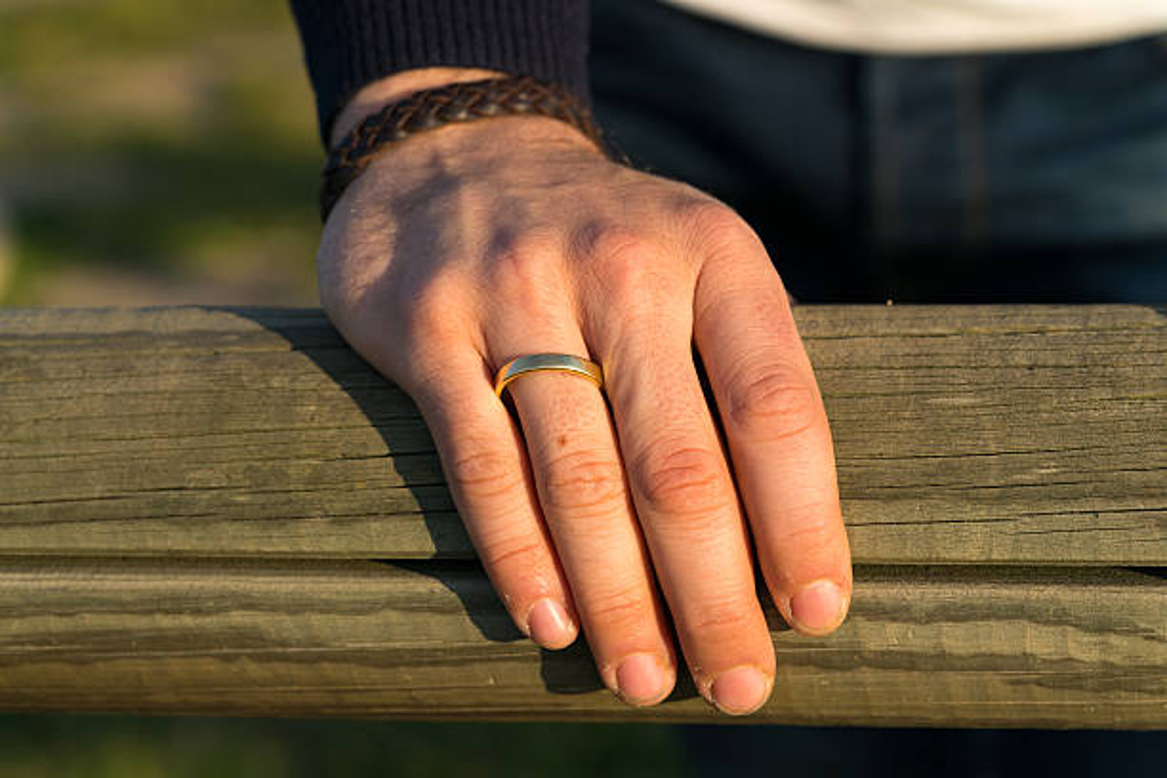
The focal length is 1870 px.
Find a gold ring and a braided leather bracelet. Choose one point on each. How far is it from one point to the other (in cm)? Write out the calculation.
Gold ring: at (548, 365), depth ≈ 37.6 cm
Braided leather bracelet: at (443, 115), depth ≈ 44.8 cm
Offset in the image plane ≈ 6.6 cm
Depth offset = 44.8 − 37.6 = 7.2 cm
Straight-line distance = √(offset in the image plane² + depth offset²) = √(6.6² + 7.2²) = 9.8 cm
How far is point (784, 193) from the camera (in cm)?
60.6
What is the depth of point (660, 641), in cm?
37.3
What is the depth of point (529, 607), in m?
0.373
